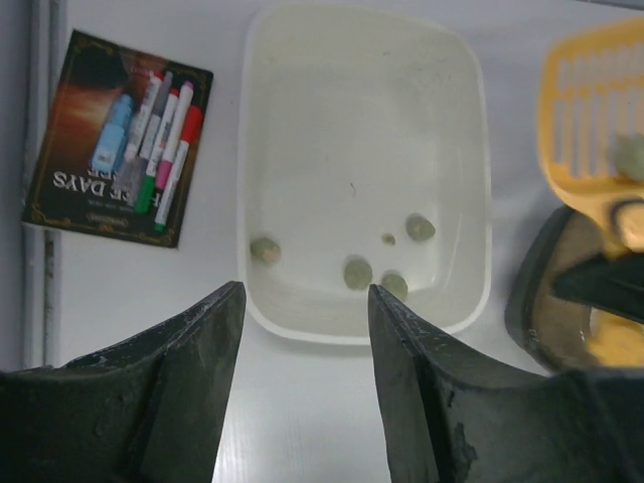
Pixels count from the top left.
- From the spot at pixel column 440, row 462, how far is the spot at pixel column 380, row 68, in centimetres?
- Approximately 52 cm
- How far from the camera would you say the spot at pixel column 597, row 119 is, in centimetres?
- Approximately 25 cm
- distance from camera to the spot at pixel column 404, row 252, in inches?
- Approximately 19 in
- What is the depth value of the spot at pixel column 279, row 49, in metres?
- Approximately 0.46 m
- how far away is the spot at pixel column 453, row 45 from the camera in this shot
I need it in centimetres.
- Approximately 47 cm
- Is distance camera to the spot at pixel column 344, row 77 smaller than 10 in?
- Nope
